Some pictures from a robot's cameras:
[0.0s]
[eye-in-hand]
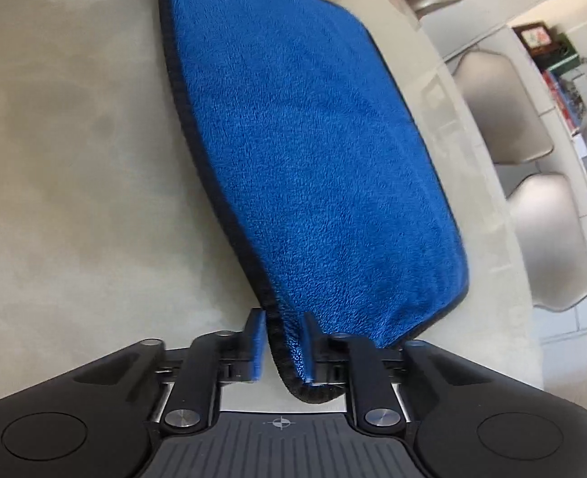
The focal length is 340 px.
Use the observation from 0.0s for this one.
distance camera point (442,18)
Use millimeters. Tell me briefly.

It's 1211 millimeters away.

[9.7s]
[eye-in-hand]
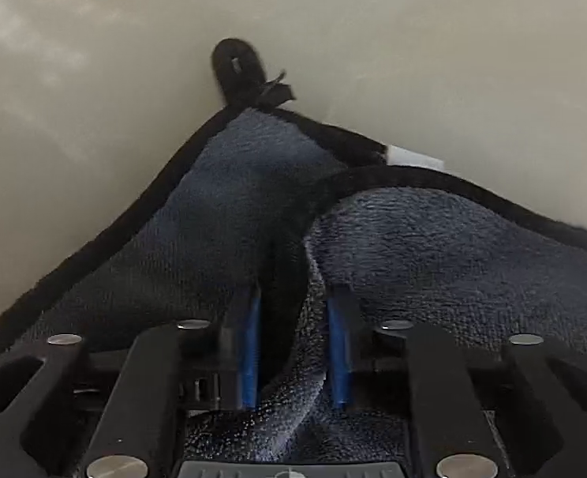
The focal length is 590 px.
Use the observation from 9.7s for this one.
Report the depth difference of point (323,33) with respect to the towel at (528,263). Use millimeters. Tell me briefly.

Roughly 85 millimeters farther from the camera.

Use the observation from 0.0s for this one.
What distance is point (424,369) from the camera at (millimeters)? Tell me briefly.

I'd say 74 millimeters.

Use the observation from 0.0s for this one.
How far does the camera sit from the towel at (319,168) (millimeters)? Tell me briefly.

It's 209 millimeters away.

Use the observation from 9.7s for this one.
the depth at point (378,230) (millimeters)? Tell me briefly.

It's roughly 167 millimeters from the lens.

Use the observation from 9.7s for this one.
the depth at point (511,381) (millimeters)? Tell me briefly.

Somewhere near 84 millimeters.

